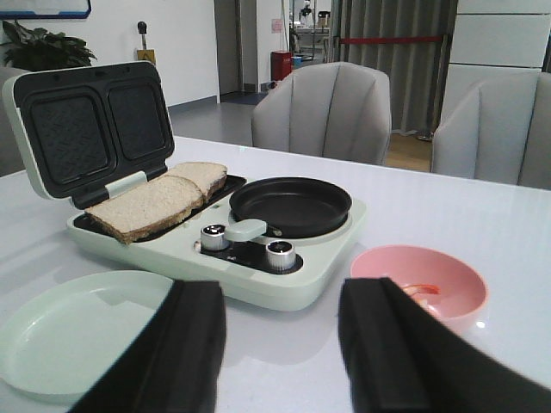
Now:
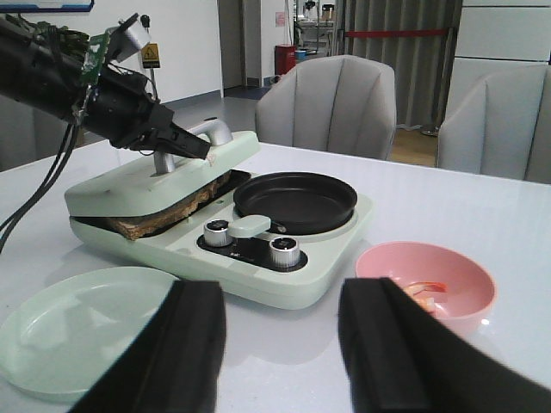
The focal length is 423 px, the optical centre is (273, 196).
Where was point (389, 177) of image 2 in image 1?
[384, 182]
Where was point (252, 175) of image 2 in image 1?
[248, 181]
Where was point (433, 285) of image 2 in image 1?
[426, 287]
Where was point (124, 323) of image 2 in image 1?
[121, 326]
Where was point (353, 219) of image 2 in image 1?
[347, 223]
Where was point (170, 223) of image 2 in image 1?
[164, 228]
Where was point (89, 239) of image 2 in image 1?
[84, 244]
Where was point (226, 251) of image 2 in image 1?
[223, 255]
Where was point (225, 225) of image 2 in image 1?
[222, 230]
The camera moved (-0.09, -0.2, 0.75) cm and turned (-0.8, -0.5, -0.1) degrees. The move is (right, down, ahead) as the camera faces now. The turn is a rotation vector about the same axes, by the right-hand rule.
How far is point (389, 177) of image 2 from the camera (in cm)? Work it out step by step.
Match in image 1: (384, 182)
Lens distortion: small
Corrected for the turn = (384, 182) rotated by (0.8, 0.5, 0.1) degrees = (388, 176)
Disparity in x = 388 - 389 = -1 px, too small to triangulate
Depth by eye ~ 83.0 cm
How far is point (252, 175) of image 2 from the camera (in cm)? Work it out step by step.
Match in image 1: (248, 181)
Lens distortion: small
Corrected for the turn = (248, 181) rotated by (0.8, 0.5, 0.1) degrees = (252, 175)
Disparity in x = 252 - 252 = 0 px, too small to triangulate
Depth by eye ~ 68.5 cm
